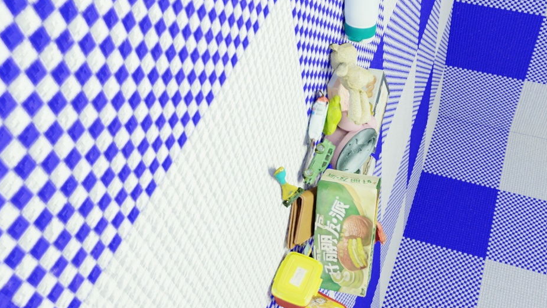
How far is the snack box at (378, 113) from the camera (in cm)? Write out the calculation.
Edges: (376, 68), (376, 153)
True size across the line of sight ≈ 21.6 cm
Apparent size = 153 - 68 = 85 px
Focal length ≈ 540 px
Depth = focal length * true size / apparent size = 540 * 21.6 / 85 = 137.2 cm
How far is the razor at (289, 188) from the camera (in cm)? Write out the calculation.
Edges: (274, 172), (297, 198)
True size across the line of sight ≈ 5.6 cm
Apparent size = sqrt((297 - 274)^2 + (198 - 172)^2) = 35 px
Depth = focal length * true size / apparent size = 540 * 5.6 / 35 = 86.4 cm
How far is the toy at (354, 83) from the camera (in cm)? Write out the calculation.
Edges: (342, 43), (367, 122)
True size across the line of sight ≈ 15.1 cm
Apparent size = sqrt((367 - 342)^2 + (122 - 43)^2) = 83 px
Depth = focal length * true size / apparent size = 540 * 15.1 / 83 = 98.2 cm
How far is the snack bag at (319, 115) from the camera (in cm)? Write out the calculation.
Edges: (322, 93), (311, 143)
True size across the line of sight ≈ 9.1 cm
Apparent size = sqrt((322 - 311)^2 + (143 - 93)^2) = 51 px
Depth = focal length * true size / apparent size = 540 * 9.1 / 51 = 96.4 cm
